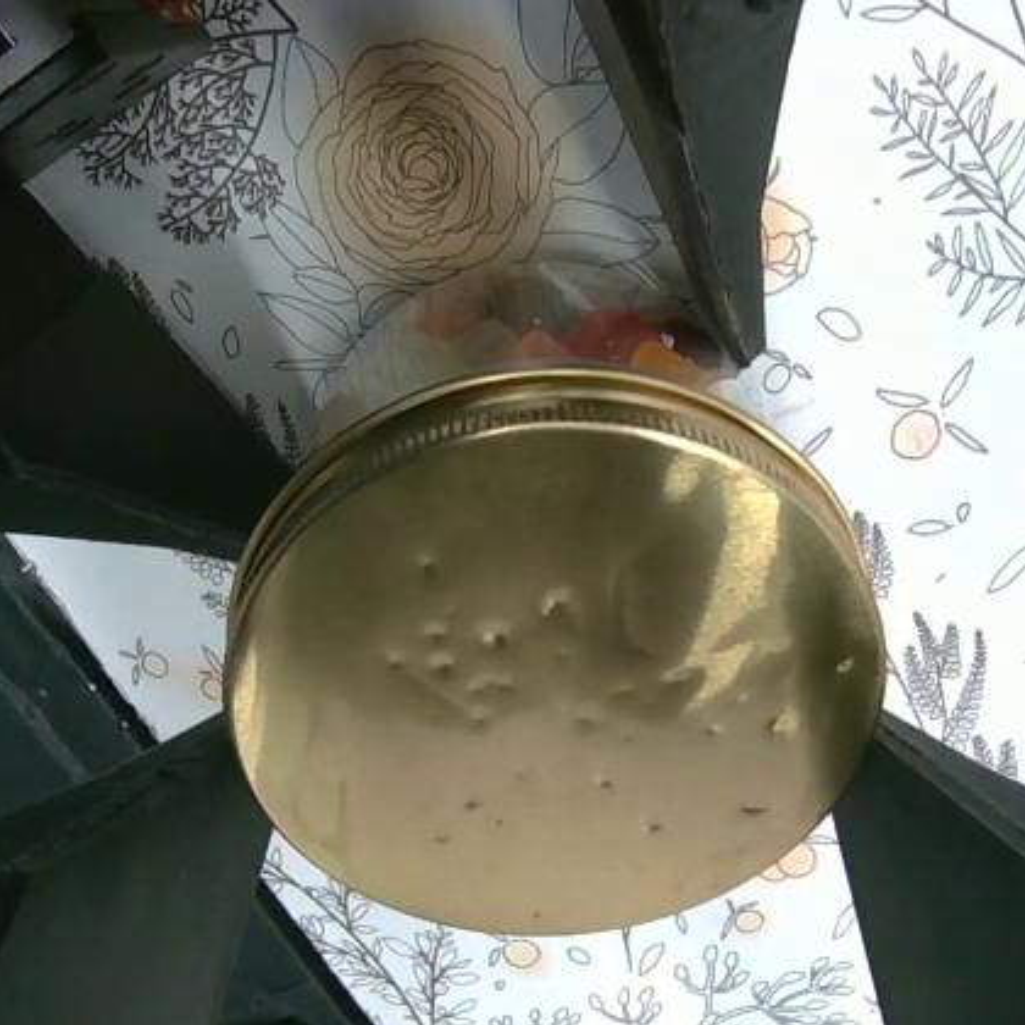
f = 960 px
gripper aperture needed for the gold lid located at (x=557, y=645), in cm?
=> 8.0 cm wide.
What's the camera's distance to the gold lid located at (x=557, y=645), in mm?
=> About 113 mm.
